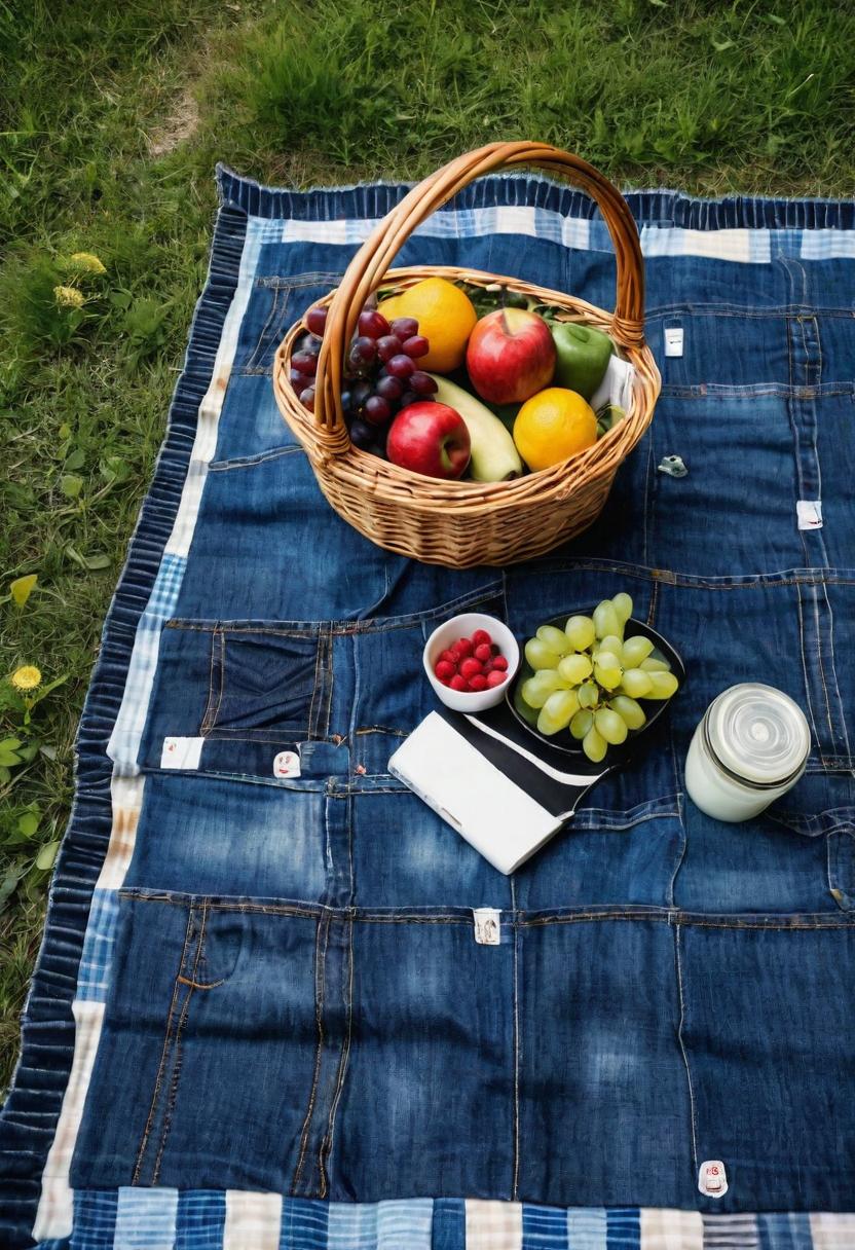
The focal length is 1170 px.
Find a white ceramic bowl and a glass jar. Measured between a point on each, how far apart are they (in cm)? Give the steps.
White ceramic bowl: pixel (467, 631), depth: about 106.3 cm
Glass jar: pixel (746, 751), depth: about 93.4 cm
Offset in the image plane: about 23.8 cm
Depth offset = 106.3 - 93.4 = 12.9 cm
Total distance = sqrt(offset in the image plane^2 + depth offset^2) = sqrt(23.8^2 + 12.9^2) = 27.1 cm
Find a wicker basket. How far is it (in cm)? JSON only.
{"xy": [469, 503], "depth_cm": 96.5}
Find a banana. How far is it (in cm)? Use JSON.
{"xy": [481, 435], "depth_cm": 103.0}
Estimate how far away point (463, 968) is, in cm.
100.3
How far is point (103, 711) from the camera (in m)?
1.137
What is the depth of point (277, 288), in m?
1.359
